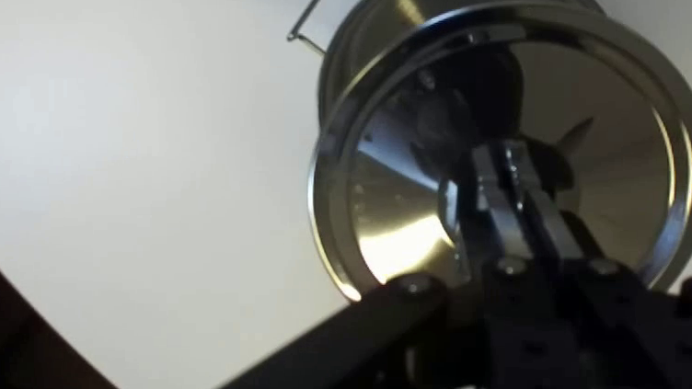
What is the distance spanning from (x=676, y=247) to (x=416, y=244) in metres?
0.07

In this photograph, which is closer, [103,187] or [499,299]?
[499,299]

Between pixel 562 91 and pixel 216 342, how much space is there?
0.22 m

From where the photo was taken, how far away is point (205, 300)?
1.037ft

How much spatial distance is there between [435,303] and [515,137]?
0.249 feet

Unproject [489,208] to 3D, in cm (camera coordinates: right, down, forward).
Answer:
(3.4, 0.3, 16.0)

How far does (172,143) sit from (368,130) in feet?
0.40

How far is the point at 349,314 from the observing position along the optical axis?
0.12 meters

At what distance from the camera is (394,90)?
17.7cm

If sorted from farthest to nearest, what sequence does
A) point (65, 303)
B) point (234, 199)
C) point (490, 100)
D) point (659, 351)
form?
point (65, 303)
point (234, 199)
point (490, 100)
point (659, 351)

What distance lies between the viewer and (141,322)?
32.7cm

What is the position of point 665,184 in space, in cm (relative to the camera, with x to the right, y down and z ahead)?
(8.9, -0.3, 18.2)

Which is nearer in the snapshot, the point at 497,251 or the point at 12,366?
the point at 497,251

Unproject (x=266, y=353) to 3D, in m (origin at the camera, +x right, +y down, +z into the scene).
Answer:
(-0.037, 0.076, 0.328)

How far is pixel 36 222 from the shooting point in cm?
30.6

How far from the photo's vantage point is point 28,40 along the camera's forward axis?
0.867 feet

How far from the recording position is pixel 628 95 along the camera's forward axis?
17.4 cm

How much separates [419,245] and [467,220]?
26mm

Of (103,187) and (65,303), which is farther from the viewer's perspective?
(65,303)

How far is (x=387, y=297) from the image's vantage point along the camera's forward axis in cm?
11.9

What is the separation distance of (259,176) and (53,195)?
9.1 centimetres

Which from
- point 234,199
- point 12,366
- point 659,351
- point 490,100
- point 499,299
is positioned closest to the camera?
point 659,351

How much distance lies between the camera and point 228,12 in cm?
24.8
